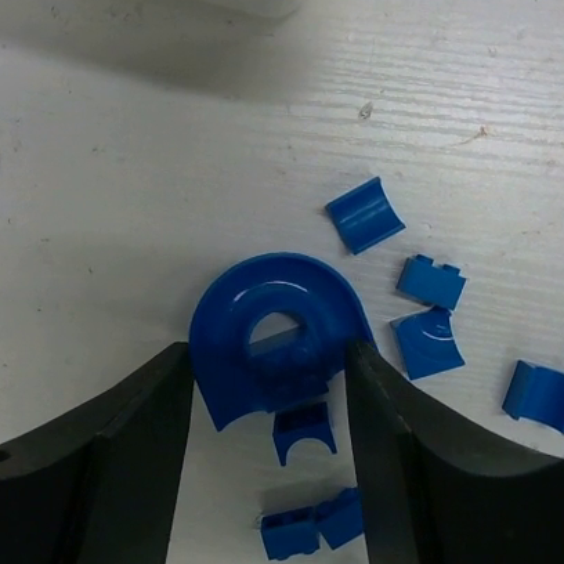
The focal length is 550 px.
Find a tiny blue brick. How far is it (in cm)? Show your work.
Position in the image: (437, 285)
Opposite edges: (402, 271), (460, 292)
Size in the image = sqrt((460 - 402)^2 + (292 - 271)^2) = 62 px
Actual size: about 1.7 cm
Depth = focal length * actual size / size in the image = 550 * 1.7 / 62 = 15.1 cm
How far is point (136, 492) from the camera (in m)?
0.09
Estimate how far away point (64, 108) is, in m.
0.15
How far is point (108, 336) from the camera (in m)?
0.16
